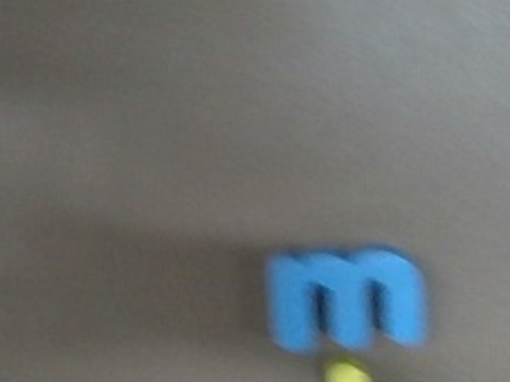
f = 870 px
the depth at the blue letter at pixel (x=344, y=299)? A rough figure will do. Roughly 21 centimetres from the viewpoint.
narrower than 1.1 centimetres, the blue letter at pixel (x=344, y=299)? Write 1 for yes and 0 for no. 0
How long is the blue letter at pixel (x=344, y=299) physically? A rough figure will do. I'd say 4 centimetres.
